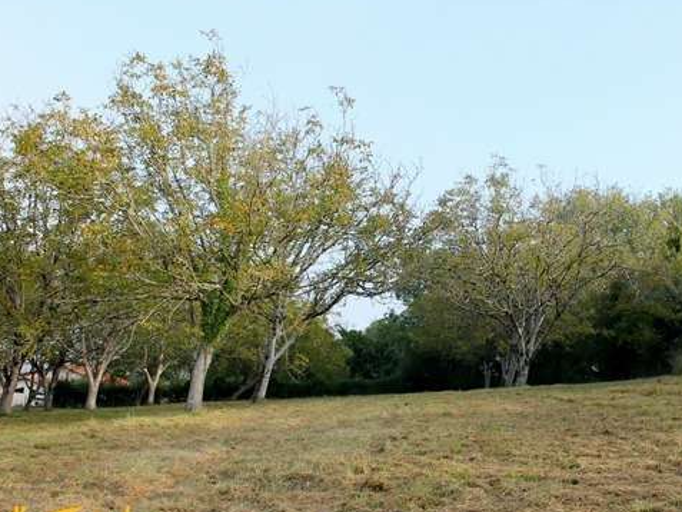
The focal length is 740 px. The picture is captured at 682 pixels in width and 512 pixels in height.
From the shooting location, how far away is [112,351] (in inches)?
1261

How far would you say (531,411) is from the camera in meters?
16.1

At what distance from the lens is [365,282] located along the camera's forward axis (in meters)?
24.7

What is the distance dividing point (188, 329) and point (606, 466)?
19138 mm

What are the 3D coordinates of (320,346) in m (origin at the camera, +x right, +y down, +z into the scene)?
(-1.09, 5.24, 42.72)

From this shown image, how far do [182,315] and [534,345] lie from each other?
49.5ft

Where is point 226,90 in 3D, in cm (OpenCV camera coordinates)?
(-307, -449, 2110)

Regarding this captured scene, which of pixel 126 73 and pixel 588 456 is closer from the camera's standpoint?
pixel 588 456

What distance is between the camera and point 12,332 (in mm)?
23875

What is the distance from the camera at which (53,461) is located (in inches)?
472

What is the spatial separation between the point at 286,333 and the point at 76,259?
9771 mm

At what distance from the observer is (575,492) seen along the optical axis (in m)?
7.86

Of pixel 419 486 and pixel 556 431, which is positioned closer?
pixel 419 486

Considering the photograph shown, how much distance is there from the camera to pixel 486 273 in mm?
31591

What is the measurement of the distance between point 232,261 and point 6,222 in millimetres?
8670

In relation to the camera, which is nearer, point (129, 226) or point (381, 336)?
point (129, 226)

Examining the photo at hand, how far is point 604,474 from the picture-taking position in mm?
8719

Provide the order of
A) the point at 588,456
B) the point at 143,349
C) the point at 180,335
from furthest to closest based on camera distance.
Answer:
the point at 143,349 > the point at 180,335 > the point at 588,456

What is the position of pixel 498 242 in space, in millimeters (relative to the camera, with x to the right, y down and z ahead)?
(6786, -586, 31434)

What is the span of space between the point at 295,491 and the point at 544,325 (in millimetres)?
26528

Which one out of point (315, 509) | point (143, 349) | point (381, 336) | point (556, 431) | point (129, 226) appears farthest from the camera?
point (381, 336)

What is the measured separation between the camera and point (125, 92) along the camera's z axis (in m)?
20.5

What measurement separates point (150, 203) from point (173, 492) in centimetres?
1199
